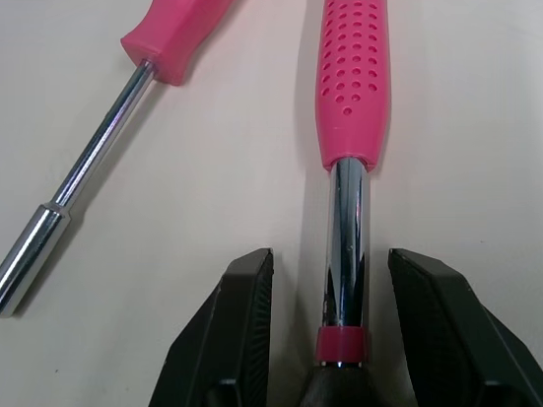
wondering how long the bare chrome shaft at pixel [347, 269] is 1.6 in
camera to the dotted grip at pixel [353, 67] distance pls 4.1 in
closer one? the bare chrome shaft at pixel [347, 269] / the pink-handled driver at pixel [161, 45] The bare chrome shaft
